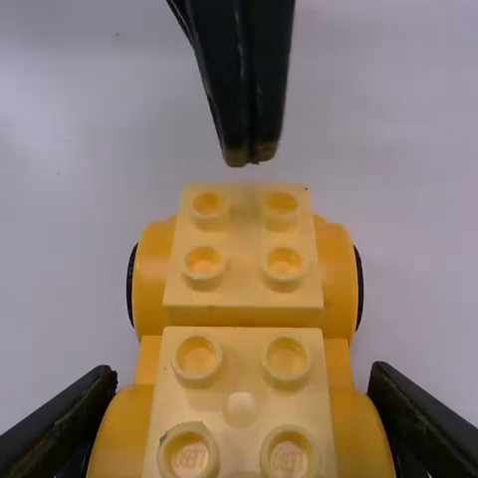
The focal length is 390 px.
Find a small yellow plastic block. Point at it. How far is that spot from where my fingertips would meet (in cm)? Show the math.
Where the fingertips would meet: pixel (243, 386), depth ≈ 9.5 cm
Small yellow plastic block: pixel (240, 408), depth ≈ 7.1 cm
Ahead = object depth - fingertip depth = 7.1 - 9.5 = -2.4 cm
Right of the fingertips ≈ -0.1 cm
Down from the fingertips ≈ -0.5 cm
Distance = sqrt(ahead^2 + right^2 + down^2) = sqrt((-2.4)^2 + (-0.1)^2 + (-0.5)^2) = 2.5 cm
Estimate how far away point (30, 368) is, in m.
0.116
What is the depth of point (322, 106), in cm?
19.3
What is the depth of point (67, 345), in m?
0.120
